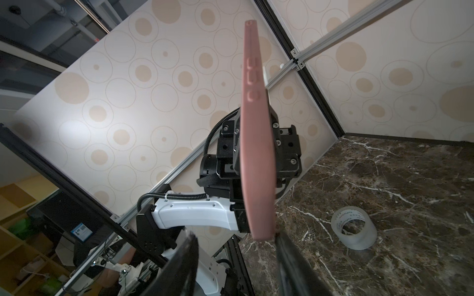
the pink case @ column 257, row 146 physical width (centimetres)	1.1
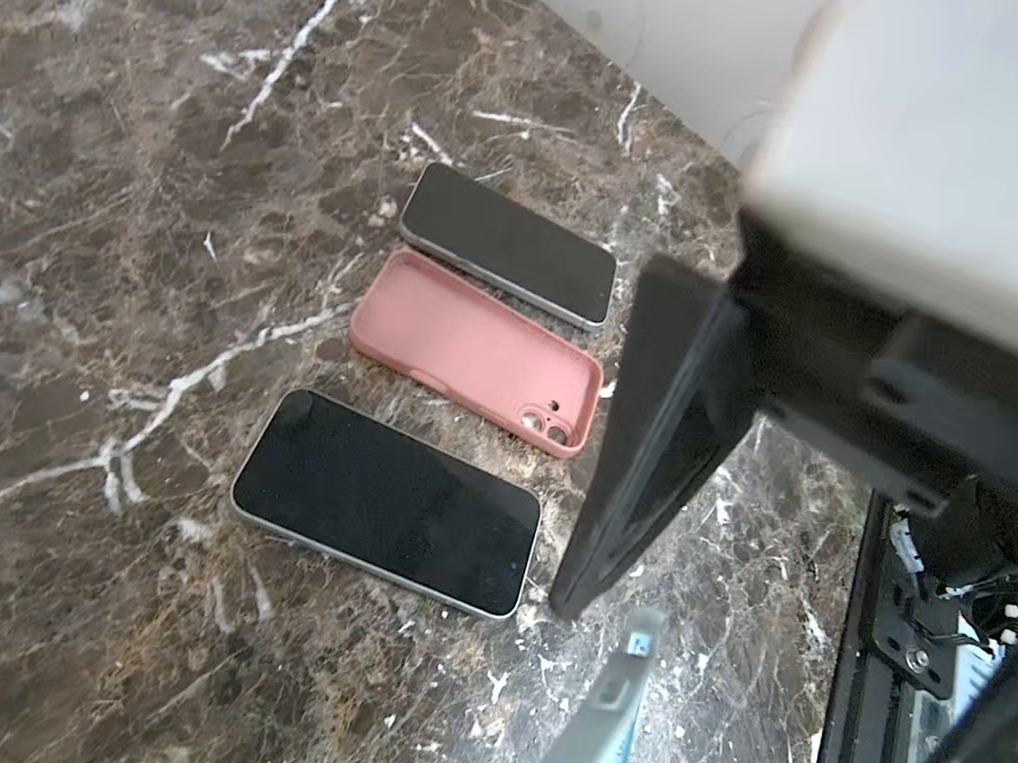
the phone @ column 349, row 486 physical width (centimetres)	7.0
